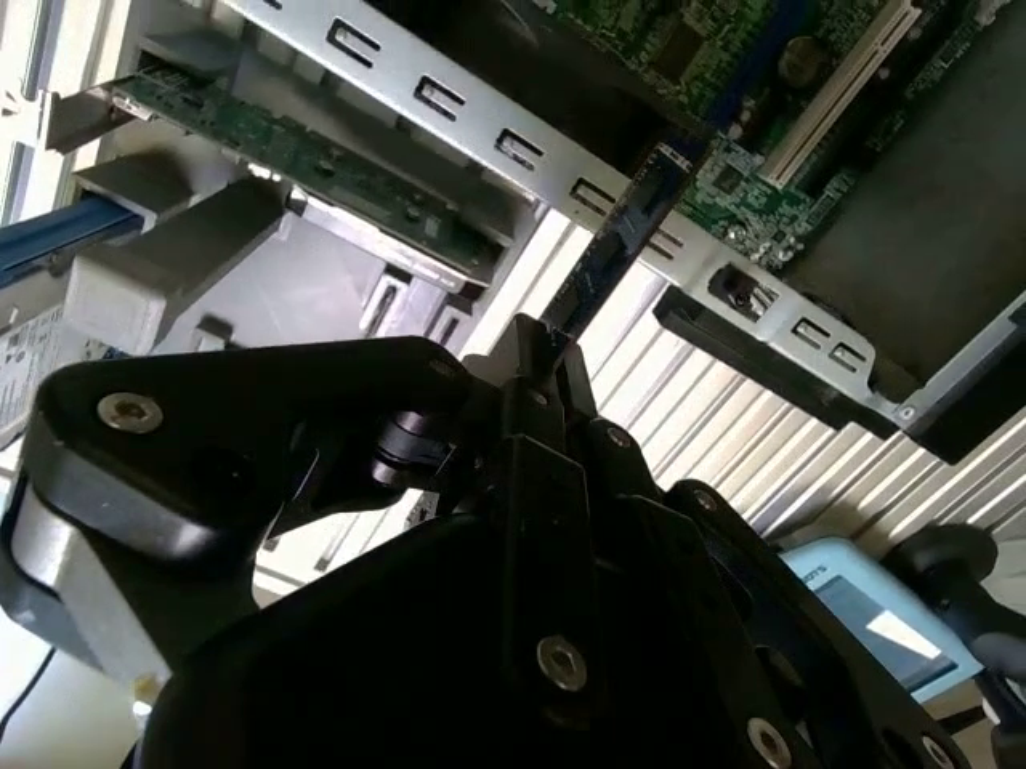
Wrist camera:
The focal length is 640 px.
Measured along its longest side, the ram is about 5 centimetres.
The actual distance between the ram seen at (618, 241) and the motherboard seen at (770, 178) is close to 20 centimetres.
